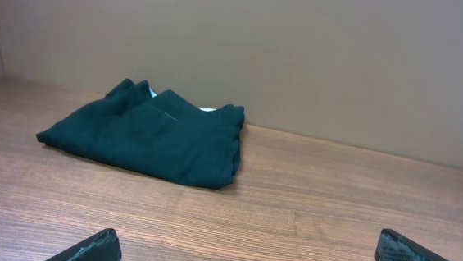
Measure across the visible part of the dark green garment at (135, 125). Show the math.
Actual size ≈ 27.5 cm
Edges: (77, 110), (239, 153)
Size in pixels = sqrt((239 - 77)^2 + (153 - 110)^2) = 168 px
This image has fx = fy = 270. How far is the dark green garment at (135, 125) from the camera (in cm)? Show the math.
Distance = focal length * actual size / size in pixels = 270 * 27.5 / 168 = 44.2 cm
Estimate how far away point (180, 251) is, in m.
0.294
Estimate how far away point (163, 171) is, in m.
0.389
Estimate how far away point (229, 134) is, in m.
0.474
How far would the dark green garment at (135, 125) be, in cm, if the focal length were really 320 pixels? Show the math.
Distance = focal length * actual size / size in pixels = 320 * 27.5 / 168 = 52.4 cm
